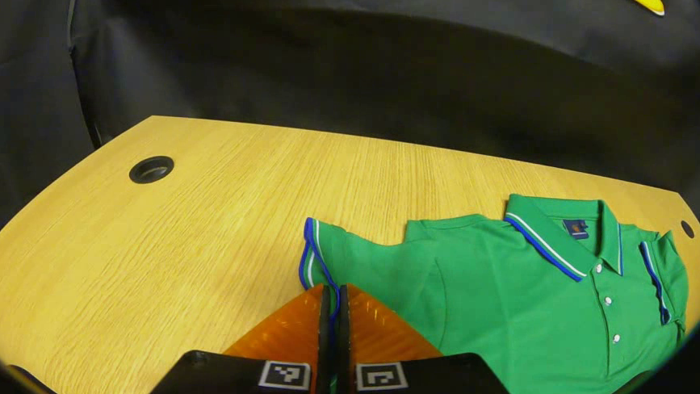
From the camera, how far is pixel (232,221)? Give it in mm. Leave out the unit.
236
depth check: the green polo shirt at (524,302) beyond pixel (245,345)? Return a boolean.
true
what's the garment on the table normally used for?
Wearing on the upper body.
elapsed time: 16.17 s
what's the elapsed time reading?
The elapsed time is 16.17 s.
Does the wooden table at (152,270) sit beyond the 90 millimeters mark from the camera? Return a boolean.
true
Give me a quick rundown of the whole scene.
A green polo shirt with blue and white trim lies on a light wood table, and the gripper's orange fingers are at its sleeve. Dark fabric or sheeting hangs behind the table. A bit of something yellow shows at the top right corner.
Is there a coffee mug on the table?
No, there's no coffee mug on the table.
